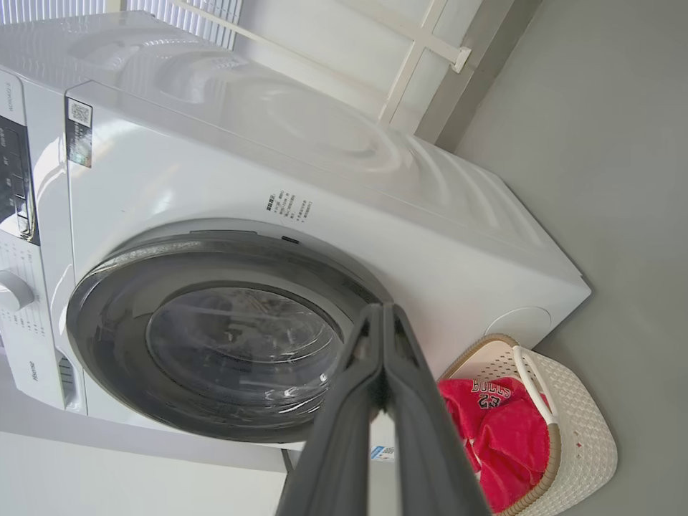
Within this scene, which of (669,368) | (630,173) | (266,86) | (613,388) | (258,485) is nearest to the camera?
(669,368)

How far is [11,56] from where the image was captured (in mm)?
380

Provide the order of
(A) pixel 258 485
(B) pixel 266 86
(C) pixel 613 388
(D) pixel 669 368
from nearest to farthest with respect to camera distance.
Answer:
1. (D) pixel 669 368
2. (C) pixel 613 388
3. (B) pixel 266 86
4. (A) pixel 258 485

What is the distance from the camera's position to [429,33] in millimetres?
1172

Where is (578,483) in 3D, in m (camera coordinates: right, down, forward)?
(0.270, 0.260, 0.360)

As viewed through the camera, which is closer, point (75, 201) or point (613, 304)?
point (75, 201)

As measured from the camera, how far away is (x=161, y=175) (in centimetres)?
40.9

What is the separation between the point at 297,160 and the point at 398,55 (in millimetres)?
1026

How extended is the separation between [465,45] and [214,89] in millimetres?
1037

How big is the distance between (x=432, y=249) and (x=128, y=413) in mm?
633

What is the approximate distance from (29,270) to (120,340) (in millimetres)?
150

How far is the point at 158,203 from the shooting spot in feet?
1.399

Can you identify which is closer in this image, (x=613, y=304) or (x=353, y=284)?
(x=353, y=284)

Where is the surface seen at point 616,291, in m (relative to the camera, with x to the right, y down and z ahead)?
(0.418, 0.050, 0.502)

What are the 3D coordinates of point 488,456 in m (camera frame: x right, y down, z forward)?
(0.211, 0.292, 0.479)

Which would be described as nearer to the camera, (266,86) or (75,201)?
(75,201)

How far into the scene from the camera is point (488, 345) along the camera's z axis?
0.542 meters

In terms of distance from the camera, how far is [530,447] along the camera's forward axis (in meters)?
0.457

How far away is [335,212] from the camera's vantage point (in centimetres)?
43.2

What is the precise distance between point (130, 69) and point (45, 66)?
9.8cm

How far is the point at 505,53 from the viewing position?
105.4 centimetres

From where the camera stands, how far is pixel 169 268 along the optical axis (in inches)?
16.94

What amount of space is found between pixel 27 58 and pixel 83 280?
241mm
